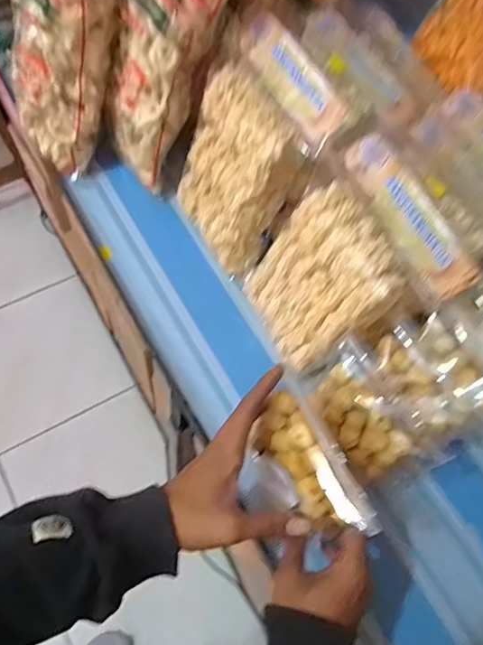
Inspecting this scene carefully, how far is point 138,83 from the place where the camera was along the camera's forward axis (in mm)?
615

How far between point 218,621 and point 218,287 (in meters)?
0.896

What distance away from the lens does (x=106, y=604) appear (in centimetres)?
36.3

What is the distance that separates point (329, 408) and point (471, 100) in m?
0.375

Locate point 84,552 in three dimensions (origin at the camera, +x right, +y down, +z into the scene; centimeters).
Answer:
(-11.0, 16.1, 34.4)

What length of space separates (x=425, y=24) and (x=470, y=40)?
7.1 centimetres

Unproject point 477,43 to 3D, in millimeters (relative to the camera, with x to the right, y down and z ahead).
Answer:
(275, -325, 609)

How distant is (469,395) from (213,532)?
311mm

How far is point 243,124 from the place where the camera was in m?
0.560

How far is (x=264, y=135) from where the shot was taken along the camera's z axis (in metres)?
0.543

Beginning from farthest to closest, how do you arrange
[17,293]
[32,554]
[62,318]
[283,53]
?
[17,293] → [62,318] → [283,53] → [32,554]

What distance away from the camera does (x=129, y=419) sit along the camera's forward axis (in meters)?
1.389

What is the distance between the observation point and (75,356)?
1442mm

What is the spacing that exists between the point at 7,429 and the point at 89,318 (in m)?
0.383

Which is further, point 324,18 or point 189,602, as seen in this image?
point 189,602

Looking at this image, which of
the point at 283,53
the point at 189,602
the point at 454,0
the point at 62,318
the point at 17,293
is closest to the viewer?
the point at 283,53

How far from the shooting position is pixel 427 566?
0.563 m

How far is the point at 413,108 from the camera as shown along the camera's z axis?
0.560 metres

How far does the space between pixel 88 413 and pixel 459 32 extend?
3.954 ft

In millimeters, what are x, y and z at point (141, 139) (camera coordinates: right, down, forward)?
(-134, -244, 681)

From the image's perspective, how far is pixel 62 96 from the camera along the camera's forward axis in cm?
64.9

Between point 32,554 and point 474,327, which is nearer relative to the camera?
point 32,554
